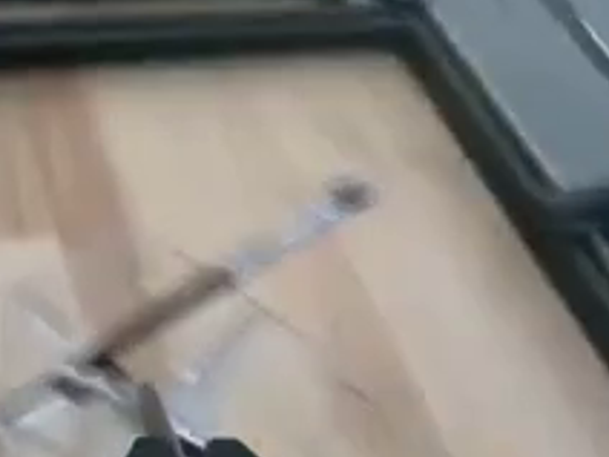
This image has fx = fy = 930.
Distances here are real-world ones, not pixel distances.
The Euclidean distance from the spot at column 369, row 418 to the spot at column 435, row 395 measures 1.3 in.
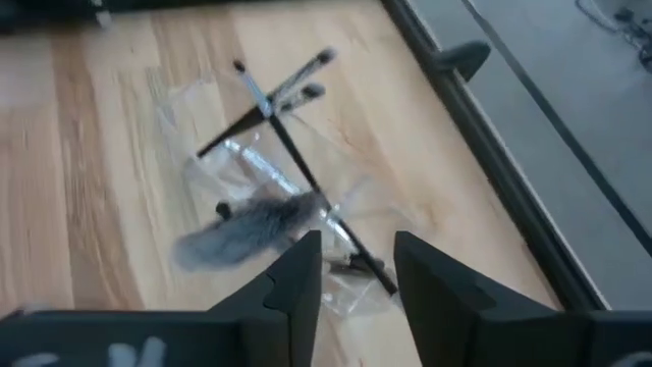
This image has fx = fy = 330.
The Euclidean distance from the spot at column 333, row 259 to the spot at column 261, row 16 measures 10.7 in.
